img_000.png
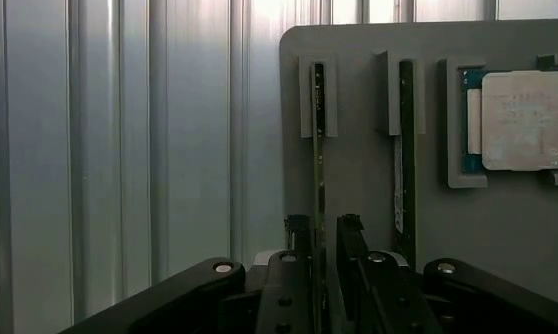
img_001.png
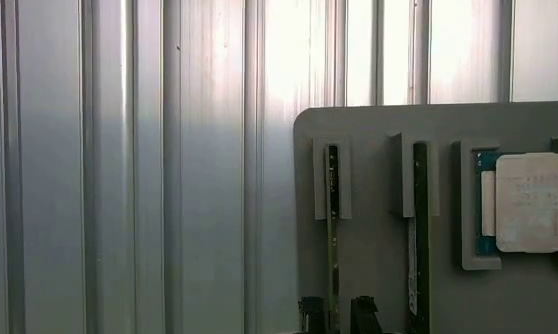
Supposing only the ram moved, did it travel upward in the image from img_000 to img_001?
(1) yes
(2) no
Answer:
(2) no
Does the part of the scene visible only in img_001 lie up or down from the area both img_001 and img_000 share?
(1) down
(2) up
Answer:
(2) up
